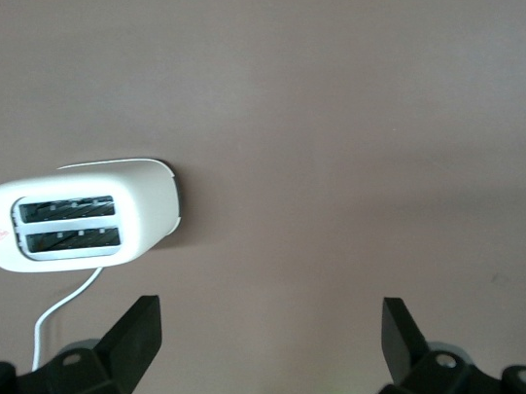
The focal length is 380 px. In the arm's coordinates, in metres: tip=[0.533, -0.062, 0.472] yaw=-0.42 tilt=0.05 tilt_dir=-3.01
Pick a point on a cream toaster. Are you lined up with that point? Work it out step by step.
Cream toaster: at (78, 218)
Going straight down, the gripper lands at: (300, 182)
Error right in the picture ~ -0.298 m
Error up in the picture ~ -0.027 m
Picture right, in the arm's axes = (cos(yaw), sin(yaw)) = (cos(-0.42), sin(-0.42)) = (0.913, -0.408)
Picture up, in the arm's axes = (-sin(yaw), cos(yaw)) = (0.408, 0.913)
Move = error right * picture right + error up * picture up = -0.298 * (0.913, -0.408) + (-0.027) * (0.408, 0.913) = (-0.283, 0.097) m
Goal = tip + move = (0.533, -0.062) + (-0.283, 0.097) = (0.250, 0.035) m
Distance to move = sqrt((-0.283)**2 + 0.097**2) = 0.299 m
Lined up (within 0.02 m)? 0.299 >= 0.02, so no
